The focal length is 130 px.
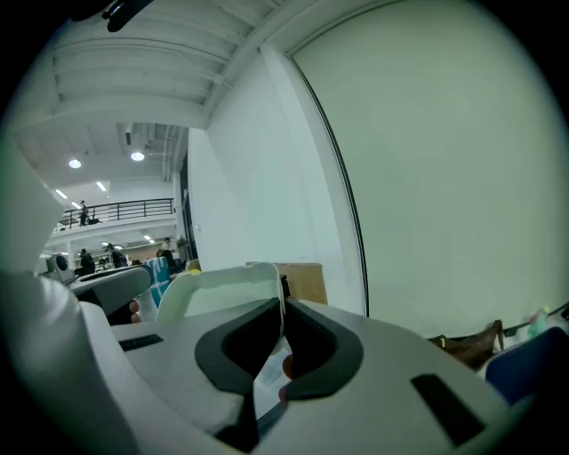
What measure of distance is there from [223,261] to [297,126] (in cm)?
127.5

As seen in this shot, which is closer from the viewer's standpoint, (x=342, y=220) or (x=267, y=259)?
(x=342, y=220)

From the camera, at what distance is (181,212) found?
14.654 ft

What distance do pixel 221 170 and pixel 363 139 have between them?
1.13 meters

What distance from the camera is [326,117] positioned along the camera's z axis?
0.63m

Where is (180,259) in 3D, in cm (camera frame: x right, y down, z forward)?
(-352.3, 104.5, 382.7)

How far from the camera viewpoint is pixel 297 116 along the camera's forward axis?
507mm

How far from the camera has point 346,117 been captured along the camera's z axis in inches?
22.24

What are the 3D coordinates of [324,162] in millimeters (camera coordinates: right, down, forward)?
(159, -262, 487)

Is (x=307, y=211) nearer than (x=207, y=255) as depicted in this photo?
Yes

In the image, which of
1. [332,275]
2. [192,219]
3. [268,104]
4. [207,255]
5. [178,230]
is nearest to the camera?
[332,275]

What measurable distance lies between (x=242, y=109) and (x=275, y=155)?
663 mm

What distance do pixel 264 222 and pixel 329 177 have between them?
1.419ft

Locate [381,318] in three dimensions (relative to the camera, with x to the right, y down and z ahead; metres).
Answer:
(0.492, 0.454, 0.507)

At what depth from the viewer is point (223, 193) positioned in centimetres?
111.4

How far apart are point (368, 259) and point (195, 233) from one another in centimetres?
234.6

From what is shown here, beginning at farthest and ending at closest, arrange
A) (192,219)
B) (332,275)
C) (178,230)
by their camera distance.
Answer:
(178,230) → (192,219) → (332,275)

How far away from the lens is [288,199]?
626 mm

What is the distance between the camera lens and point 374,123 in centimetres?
48.1

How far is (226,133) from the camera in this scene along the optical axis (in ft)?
3.38

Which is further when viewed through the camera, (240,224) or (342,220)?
(240,224)

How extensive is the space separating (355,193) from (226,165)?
40.36 inches

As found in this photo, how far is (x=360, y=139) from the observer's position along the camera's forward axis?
54.1 cm
